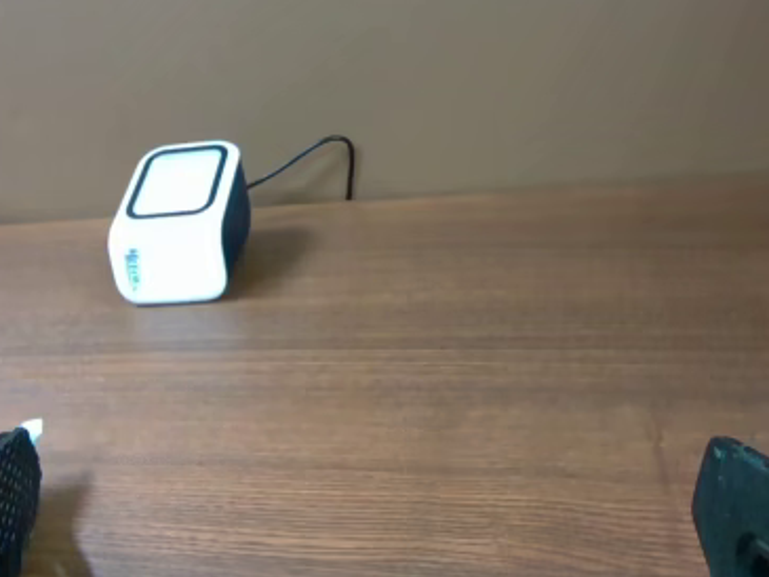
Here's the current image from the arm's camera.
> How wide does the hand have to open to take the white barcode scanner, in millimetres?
103
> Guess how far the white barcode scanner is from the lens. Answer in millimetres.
505
